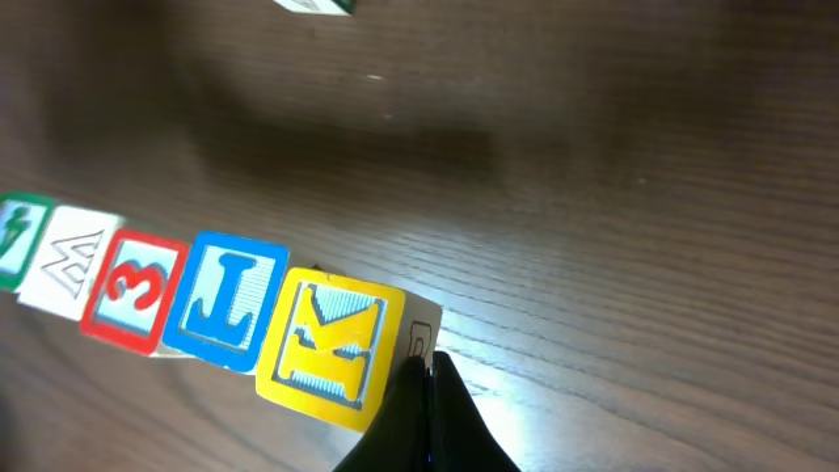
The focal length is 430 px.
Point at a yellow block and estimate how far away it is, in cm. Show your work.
Pixel: (333, 329)
Endpoints: (311, 414), (347, 278)
Span in the image = sqrt((347 - 311)**2 + (414 - 278)**2) = 141 px
Actual span ~ 2.7 cm
Distance = focal length * actual span / span in the image = 430 * 2.7 / 141 = 8.2 cm
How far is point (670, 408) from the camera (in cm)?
16.5
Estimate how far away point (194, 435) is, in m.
0.234
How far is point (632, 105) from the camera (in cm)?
15.7
